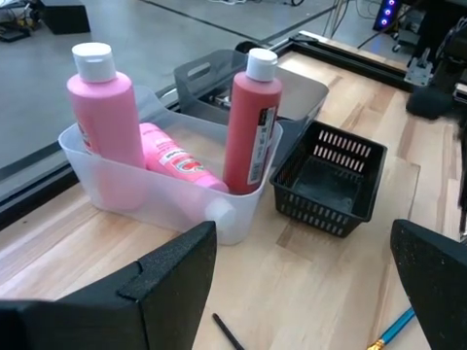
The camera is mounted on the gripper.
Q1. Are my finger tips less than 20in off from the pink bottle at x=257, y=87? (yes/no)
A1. yes

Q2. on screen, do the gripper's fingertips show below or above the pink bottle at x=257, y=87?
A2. In the photo, the gripper's fingertips are below the pink bottle at x=257, y=87.

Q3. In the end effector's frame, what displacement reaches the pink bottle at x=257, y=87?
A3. The gripper should go 0.029m left, 0.034m up and 0.213m forward.

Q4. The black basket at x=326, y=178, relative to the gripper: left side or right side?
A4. right

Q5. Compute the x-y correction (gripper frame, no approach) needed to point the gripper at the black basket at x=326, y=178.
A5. Move the gripper 0.059m right and 0.095m down.

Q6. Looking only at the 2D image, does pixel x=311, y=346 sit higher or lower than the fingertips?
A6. In the 2D image, pixel x=311, y=346 appears lower than the fingertips.

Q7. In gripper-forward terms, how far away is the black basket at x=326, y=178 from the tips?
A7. That'd be 0.316m.

